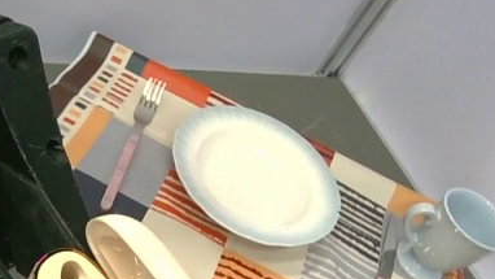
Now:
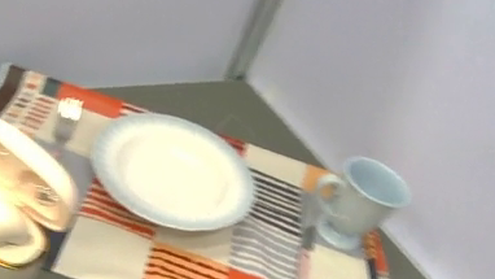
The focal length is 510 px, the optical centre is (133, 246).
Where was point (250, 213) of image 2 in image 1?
[331, 231]
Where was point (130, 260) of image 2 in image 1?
[198, 265]
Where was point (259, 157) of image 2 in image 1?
[346, 169]
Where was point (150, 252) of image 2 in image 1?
[220, 260]
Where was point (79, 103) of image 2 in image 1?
[164, 85]
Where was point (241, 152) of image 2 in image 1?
[329, 162]
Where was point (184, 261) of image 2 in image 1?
[253, 274]
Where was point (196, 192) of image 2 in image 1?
[275, 200]
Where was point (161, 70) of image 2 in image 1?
[252, 57]
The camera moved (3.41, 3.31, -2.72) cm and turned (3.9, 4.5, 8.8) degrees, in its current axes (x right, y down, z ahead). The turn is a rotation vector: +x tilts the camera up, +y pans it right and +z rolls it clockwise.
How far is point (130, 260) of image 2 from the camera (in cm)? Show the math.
In image 1: (198, 265)
Lens distortion: small
Corrected for the turn = (198, 265) rotated by (-3.9, -4.5, -8.8) degrees = (163, 292)
Parallax in x = 163 - 130 = 33 px
Pixels from centre = 163 - 133 = 30 px
Depth = (focal length × move right - pixels from centre × move ahead) / parallax = (510 × 3.41 - 30 × (-2.72)) / 33 = (1739.1 - (-81.6)) / 33 = 1820.7 / 33 = 55.2 cm
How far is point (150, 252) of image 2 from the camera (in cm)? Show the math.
In image 1: (220, 260)
Lens distortion: small
Corrected for the turn = (220, 260) rotated by (-3.9, -4.5, -8.8) degrees = (183, 284)
Parallax in x = 183 - 150 = 33 px
Pixels from centre = 183 - 133 = 50 px
Depth = (focal length × move right - pixels from centre × move ahead) / parallax = (510 × 3.41 - 50 × (-2.72)) / 33 = (1739.1 - (-136)) / 33 = 1875.1 / 33 = 56.8 cm
